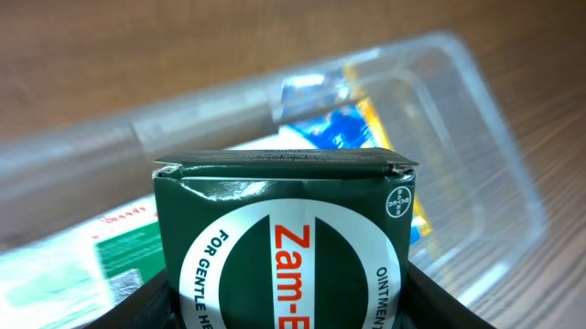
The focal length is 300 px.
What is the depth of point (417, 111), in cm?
28.5
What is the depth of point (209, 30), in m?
0.234
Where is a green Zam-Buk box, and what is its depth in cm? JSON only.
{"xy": [286, 220], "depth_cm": 6.6}
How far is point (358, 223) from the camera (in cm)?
6.6
